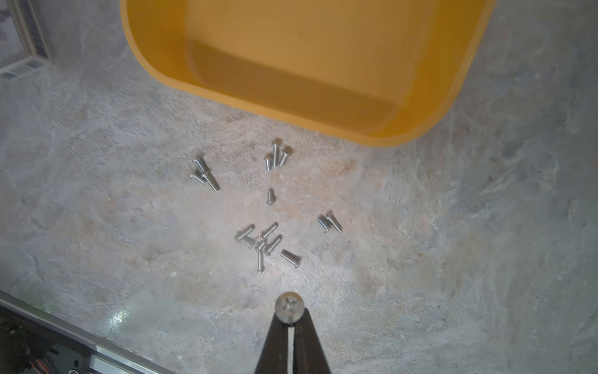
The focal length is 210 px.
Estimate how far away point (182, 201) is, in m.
0.24
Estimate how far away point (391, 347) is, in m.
0.24
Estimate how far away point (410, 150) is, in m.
0.21
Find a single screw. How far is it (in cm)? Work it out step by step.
Position in the image: (289, 310)
Edges: (275, 301), (303, 314)
Apparent span = sqrt((303 - 275)^2 + (314 - 301)^2) = 31 px
Physical span ≈ 1.2 cm
Depth = focal length * physical span / apparent span = 210 * 1.2 / 31 = 8.1 cm
